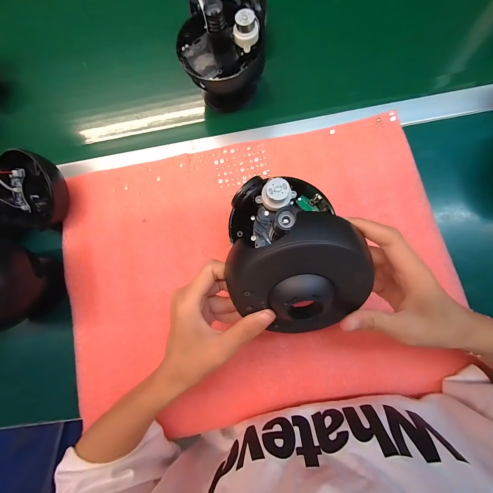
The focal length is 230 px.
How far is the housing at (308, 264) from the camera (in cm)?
21.1
